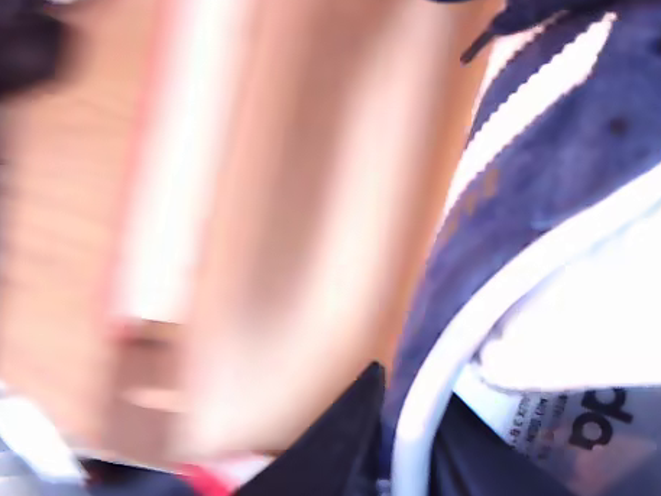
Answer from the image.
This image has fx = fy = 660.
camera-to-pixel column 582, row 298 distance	8.5 centimetres
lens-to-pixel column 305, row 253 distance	42.2 centimetres
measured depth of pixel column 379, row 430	10.4 centimetres
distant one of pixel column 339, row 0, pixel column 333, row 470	pixel column 339, row 0
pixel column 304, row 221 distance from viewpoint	42.7 centimetres
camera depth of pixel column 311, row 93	43.8 centimetres
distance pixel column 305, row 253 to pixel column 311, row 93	10.8 centimetres
